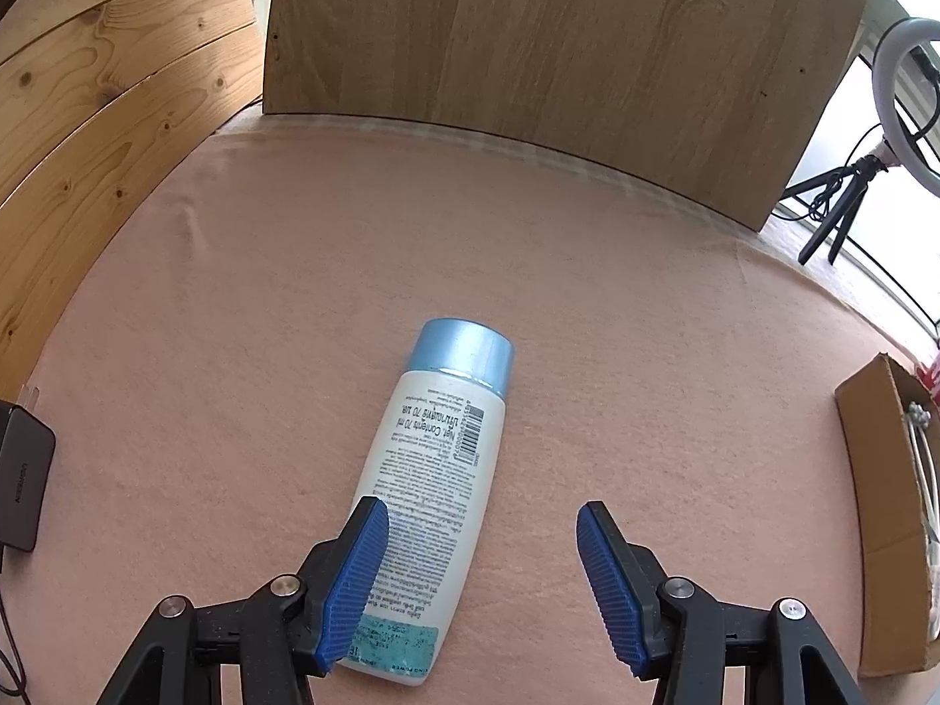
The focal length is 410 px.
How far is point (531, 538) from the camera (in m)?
0.16
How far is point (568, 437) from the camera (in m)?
0.19
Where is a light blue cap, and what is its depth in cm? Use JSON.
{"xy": [461, 353], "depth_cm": 16.0}
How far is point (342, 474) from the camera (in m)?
0.16
